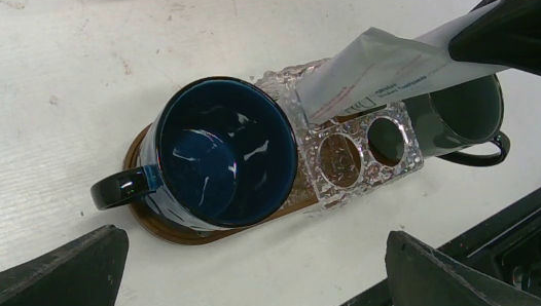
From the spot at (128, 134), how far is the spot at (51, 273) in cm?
26.0 cm.
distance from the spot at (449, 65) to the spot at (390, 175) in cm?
9.3 cm.
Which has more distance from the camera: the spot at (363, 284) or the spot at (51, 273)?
The spot at (363, 284).
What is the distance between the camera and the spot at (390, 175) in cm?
31.8 cm.
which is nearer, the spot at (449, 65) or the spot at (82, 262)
The spot at (82, 262).
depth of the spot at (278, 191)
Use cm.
27.3 cm.
